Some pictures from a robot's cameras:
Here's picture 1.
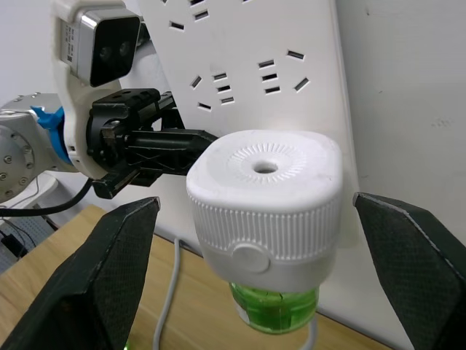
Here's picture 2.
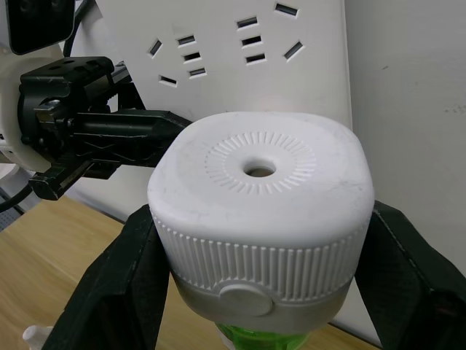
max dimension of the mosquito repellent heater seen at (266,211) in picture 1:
9.5 cm
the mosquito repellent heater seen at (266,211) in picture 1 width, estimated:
5.1 cm
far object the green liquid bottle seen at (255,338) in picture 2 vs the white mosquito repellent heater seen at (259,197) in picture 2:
the green liquid bottle
